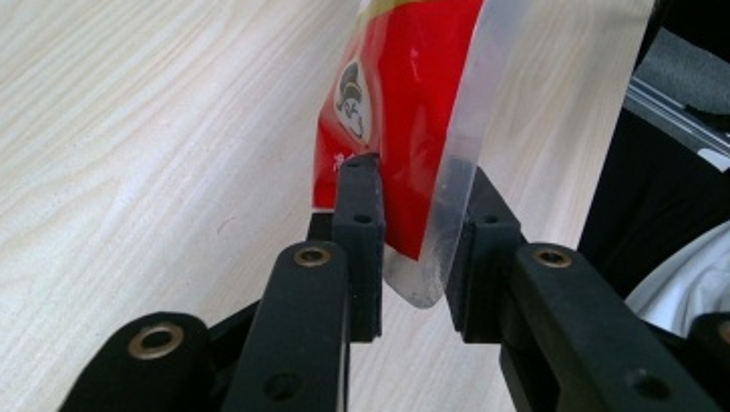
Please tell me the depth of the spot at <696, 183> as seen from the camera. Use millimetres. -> 396 millimetres
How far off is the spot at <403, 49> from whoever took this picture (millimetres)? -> 90 millimetres
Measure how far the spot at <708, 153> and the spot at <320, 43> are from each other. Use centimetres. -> 119.5 centimetres
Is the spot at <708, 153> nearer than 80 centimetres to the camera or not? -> No
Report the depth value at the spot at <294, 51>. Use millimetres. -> 279 millimetres
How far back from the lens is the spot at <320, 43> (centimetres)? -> 28.6 centimetres
